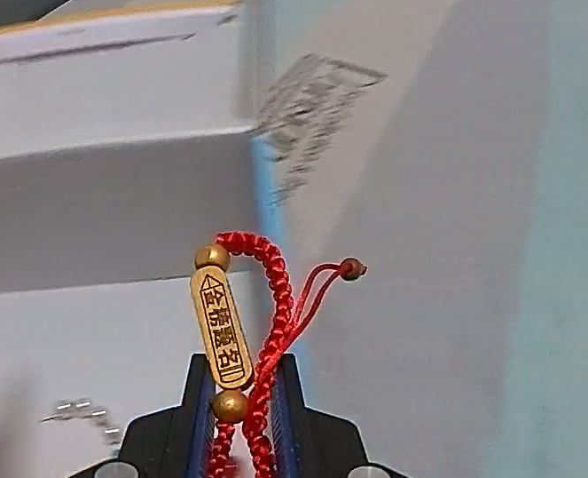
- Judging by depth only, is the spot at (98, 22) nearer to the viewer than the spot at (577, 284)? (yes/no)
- No
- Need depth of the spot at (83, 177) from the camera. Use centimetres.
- Roughly 30.7cm
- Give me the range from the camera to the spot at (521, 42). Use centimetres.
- Roughly 64.3cm
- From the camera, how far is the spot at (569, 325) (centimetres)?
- Roughly 34.6cm
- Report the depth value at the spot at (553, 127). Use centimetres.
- Roughly 51.3cm
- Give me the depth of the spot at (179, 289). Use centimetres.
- Roughly 37.2cm
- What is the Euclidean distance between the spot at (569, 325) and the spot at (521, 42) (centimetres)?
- Roughly 44.7cm
